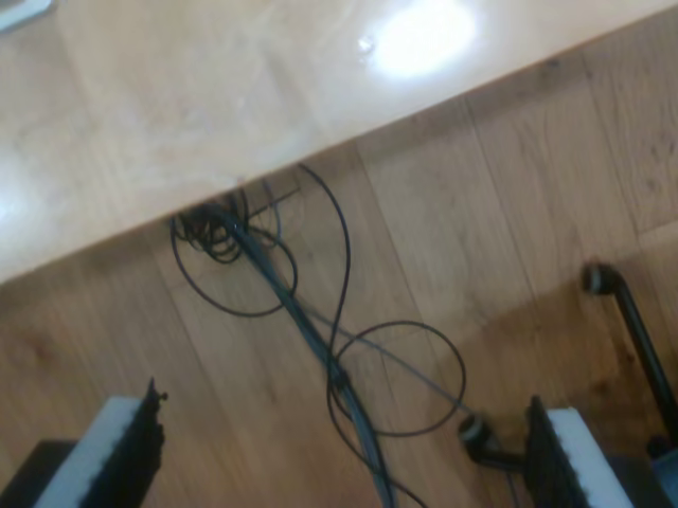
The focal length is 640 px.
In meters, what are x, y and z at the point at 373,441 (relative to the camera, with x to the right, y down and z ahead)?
(0.048, 0.343, 1.161)

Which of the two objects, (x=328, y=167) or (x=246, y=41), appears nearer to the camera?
(x=246, y=41)

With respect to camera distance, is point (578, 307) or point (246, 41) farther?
point (578, 307)

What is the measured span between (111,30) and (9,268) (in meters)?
0.13

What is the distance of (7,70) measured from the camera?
1.039 ft

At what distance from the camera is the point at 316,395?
114.5 cm

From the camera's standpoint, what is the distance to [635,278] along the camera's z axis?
1113 mm

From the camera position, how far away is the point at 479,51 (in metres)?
0.33

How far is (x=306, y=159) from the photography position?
334 mm

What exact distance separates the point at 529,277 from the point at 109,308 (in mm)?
720

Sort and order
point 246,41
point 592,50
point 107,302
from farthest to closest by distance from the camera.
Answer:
point 107,302, point 592,50, point 246,41

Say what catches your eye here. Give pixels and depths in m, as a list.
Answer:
- floor (507, 169): 1.072 m

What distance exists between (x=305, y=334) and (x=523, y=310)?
380 mm

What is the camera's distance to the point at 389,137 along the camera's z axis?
3.486 feet

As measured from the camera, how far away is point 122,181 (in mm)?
330

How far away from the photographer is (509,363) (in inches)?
44.73

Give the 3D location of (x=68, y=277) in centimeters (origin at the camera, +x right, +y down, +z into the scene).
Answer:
(-47.2, 4.5, 110.2)

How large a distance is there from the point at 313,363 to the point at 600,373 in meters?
0.51
